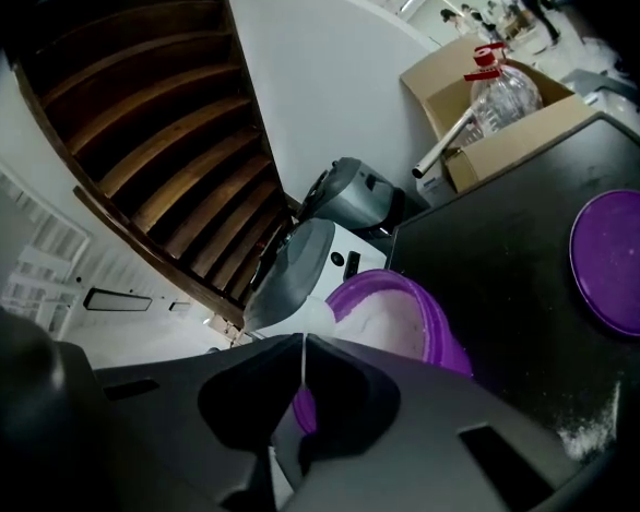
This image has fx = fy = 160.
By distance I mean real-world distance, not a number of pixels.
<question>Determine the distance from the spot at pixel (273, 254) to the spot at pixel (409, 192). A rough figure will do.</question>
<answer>approximately 1.2 m</answer>
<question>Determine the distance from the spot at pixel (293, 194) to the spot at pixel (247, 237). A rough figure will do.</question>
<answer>approximately 0.7 m</answer>
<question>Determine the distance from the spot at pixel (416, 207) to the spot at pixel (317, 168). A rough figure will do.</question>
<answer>approximately 0.9 m</answer>
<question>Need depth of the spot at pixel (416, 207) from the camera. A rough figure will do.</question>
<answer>approximately 1.1 m</answer>
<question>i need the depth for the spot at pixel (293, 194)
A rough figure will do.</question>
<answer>approximately 1.7 m</answer>
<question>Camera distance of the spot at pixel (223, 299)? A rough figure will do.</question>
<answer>approximately 1.3 m</answer>
